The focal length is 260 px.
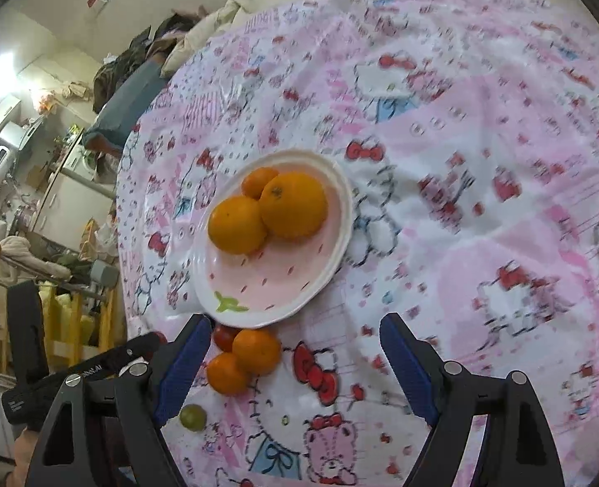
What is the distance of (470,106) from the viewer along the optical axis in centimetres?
17.7

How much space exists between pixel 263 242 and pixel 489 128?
0.850 feet

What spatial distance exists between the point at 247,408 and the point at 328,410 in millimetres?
87

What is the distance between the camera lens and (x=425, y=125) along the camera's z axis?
204 millimetres

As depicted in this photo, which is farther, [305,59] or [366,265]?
[305,59]

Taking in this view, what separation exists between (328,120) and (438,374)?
0.283 metres

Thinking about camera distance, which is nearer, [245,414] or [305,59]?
[245,414]

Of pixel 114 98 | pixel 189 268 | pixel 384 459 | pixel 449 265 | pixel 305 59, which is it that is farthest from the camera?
pixel 114 98

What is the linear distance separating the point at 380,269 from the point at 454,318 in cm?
6.8

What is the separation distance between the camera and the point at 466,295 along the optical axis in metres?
0.147

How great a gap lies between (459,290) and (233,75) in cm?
53.2

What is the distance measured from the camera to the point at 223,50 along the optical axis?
1.676 feet

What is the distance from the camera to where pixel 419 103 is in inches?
8.48

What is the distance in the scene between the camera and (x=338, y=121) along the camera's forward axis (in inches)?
10.67

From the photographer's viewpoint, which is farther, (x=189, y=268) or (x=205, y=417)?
(x=189, y=268)

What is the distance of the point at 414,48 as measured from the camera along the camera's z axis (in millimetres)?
241

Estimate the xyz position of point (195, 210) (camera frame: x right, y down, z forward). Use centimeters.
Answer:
(-14.9, -4.7, 34.3)

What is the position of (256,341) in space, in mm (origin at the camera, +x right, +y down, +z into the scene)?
(-36, 81, 198)

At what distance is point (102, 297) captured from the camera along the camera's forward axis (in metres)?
1.199

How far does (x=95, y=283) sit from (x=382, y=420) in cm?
229.0

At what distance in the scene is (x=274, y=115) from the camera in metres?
0.316

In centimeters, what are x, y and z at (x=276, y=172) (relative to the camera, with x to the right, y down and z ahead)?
(-2.5, -7.7, 27.1)

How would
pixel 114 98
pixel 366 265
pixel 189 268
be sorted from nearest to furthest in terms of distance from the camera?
1. pixel 366 265
2. pixel 189 268
3. pixel 114 98
